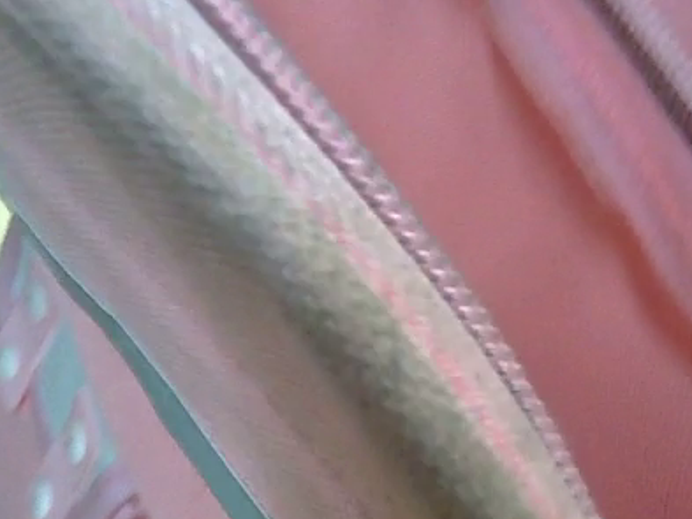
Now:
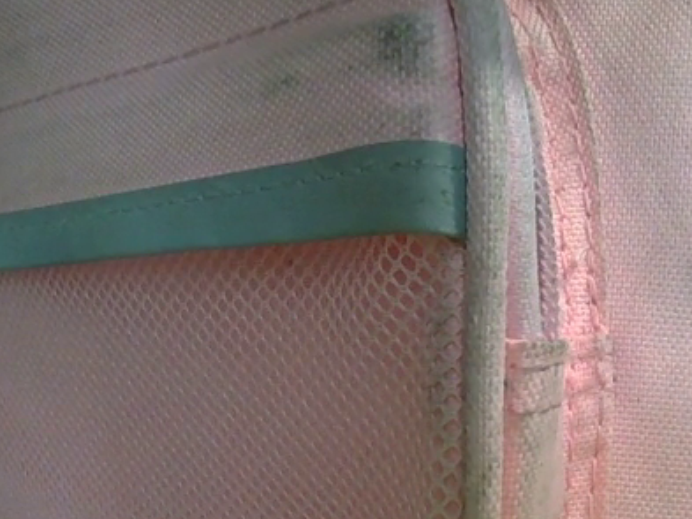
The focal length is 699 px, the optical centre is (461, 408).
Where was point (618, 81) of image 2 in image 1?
out of view
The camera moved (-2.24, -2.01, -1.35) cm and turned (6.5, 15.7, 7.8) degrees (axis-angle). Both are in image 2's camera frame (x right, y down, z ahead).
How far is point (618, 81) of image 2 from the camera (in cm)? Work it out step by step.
In image 1: out of view, so can't triangulate
Estimated depth ≈ 9.2 cm
